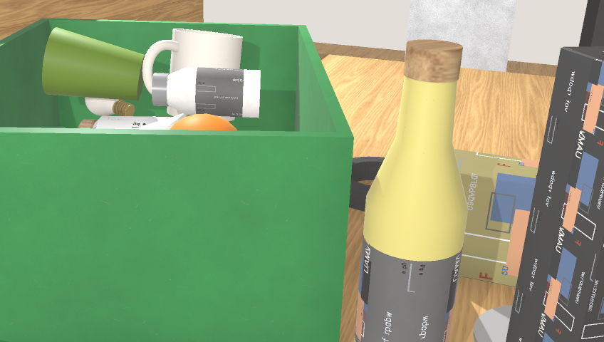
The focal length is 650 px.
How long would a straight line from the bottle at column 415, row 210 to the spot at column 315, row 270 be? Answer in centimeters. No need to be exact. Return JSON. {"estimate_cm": 10}
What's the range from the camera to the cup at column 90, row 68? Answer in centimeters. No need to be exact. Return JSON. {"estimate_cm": 64}
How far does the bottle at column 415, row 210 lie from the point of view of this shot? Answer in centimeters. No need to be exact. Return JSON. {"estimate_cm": 36}
